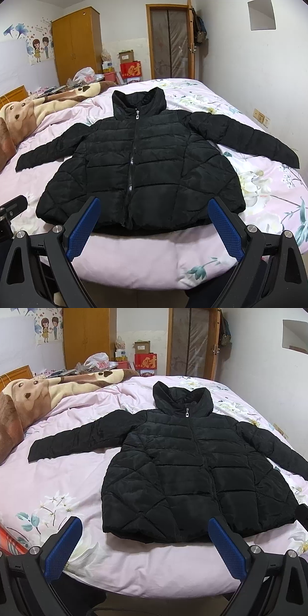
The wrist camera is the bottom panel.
How far is the pink bed seen at column 53, row 483 from me, looking through this camera? A rough figure will do.
37 cm

Need depth of the surface at column 185, row 365 from the camera. A rough figure will do.
275 cm

The surface at column 51, row 465 is how far from the pink bed seen at column 53, row 483? A rough figure will do.
9 cm

i need the depth for the surface at column 51, row 465
A rough figure will do.
43 cm

